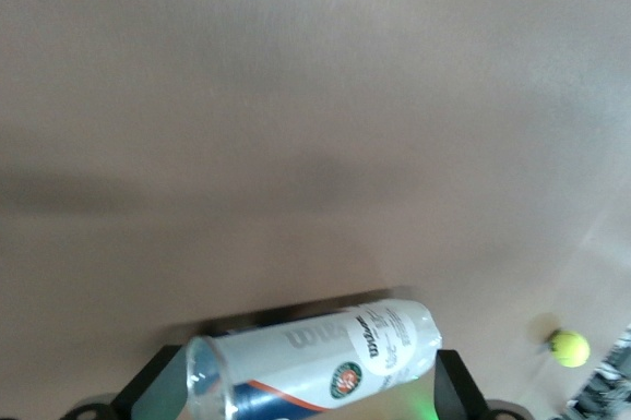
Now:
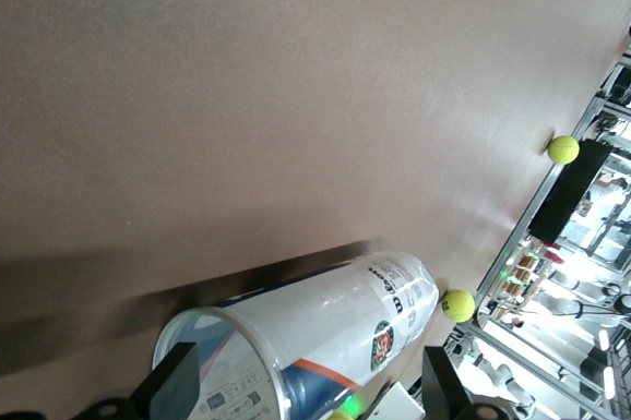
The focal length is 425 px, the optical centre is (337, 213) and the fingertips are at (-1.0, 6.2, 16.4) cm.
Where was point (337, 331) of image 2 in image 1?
[293, 365]
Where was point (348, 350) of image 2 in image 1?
[303, 380]
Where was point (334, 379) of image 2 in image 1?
[286, 398]
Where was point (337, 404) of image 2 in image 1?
[293, 417]
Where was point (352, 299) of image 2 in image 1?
[321, 341]
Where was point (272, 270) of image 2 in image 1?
[283, 310]
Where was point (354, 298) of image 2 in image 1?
[324, 341]
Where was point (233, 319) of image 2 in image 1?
[214, 347]
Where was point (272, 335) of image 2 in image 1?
[237, 361]
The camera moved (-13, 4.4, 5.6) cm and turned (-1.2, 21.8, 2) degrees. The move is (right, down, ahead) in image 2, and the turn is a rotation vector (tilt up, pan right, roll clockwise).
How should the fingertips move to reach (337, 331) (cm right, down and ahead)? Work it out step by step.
In image 1: (293, 365)
Lens distortion: small
Corrected for the turn = (293, 365) rotated by (1.2, -21.8, -2) degrees = (121, 377)
Disparity in x = 121 - 337 = -216 px
Pixels from centre = 121 - 337 = -216 px
Depth = (focal length · move right - pixels from centre · move ahead) / disparity = (425 · (-13) - (-216) · 5.6) / (-216) = (-5525 - (-1209.6)) / (-216) = -4315.4 / (-216) = 20.0 cm
Right of the camera = (x - centre x) · depth / focal length = (337 - 337) · 20.0 / 425 = 0.0 cm
Down from the camera = (y - centre y) · depth / focal length = (331 - 213) · 20.0 / 425 = 5.6 cm
From the fingertips = (right, down, depth) - fingertips = (0.0, 5.6, 20.0) - (-1.0, 6.2, 16.4) = (1.0, -0.6, 3.6) cm
Between the fingers? no
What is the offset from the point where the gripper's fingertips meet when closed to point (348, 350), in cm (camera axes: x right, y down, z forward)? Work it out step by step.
In image 1: (303, 380)
Lens distortion: small
Corrected for the turn = (303, 380) rotated by (1.2, -21.8, -2) degrees = (134, 391)
Disparity in x = 134 - 348 = -214 px
Pixels from centre = 134 - 337 = -203 px
Depth = (focal length · move right - pixels from centre · move ahead) / disparity = (425 · (-13) - (-203) · 5.6) / (-214) = (-5525 - (-1136.8)) / (-214) = -4388.2 / (-214) = 20.5 cm
Right of the camera = (x - centre x) · depth / focal length = (348 - 337) · 20.5 / 425 = 0.5 cm
Down from the camera = (y - centre y) · depth / focal length = (350 - 213) · 20.5 / 425 = 6.6 cm
From the fingertips = (right, down, depth) - fingertips = (0.5, 6.6, 20.5) - (-1.0, 6.2, 16.4) = (1.5, 0.4, 4.1) cm
Between the fingers? no
